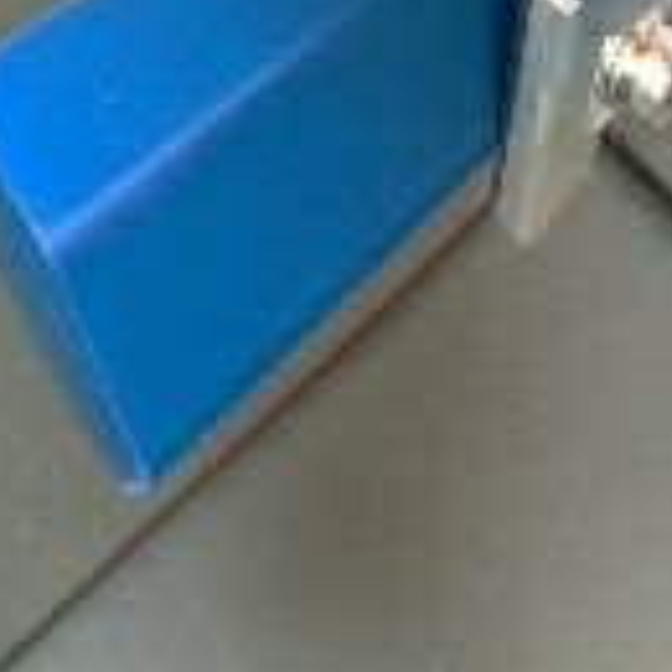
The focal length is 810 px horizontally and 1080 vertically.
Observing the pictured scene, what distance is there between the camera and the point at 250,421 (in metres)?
0.293

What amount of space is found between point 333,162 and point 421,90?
0.018 m

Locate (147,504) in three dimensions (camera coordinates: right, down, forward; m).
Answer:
(-0.063, 0.041, 0.278)

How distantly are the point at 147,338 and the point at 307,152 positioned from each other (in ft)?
0.095

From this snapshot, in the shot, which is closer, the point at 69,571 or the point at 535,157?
the point at 535,157

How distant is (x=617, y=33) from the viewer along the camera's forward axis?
10.7 cm

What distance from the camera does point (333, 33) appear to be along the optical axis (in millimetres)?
110

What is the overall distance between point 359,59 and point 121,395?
47 millimetres

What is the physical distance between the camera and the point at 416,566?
279mm

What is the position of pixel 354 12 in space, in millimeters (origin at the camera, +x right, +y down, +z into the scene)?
(3, -34, 111)

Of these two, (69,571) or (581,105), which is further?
(69,571)

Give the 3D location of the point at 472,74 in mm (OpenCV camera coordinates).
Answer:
(23, -32, 131)

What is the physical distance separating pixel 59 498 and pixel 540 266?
0.626ft

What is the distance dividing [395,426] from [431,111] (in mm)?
180

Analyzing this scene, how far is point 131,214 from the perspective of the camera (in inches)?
3.88

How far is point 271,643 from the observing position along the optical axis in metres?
0.271

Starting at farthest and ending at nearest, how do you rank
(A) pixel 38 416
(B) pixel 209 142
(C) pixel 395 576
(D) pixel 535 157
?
(C) pixel 395 576 > (A) pixel 38 416 > (D) pixel 535 157 > (B) pixel 209 142

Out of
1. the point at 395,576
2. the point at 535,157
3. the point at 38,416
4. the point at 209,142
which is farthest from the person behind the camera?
the point at 395,576

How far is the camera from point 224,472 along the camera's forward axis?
294 millimetres

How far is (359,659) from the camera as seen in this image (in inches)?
10.54

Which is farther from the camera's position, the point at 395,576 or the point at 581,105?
the point at 395,576

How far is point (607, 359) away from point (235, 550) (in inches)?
5.84

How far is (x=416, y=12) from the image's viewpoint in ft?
0.388
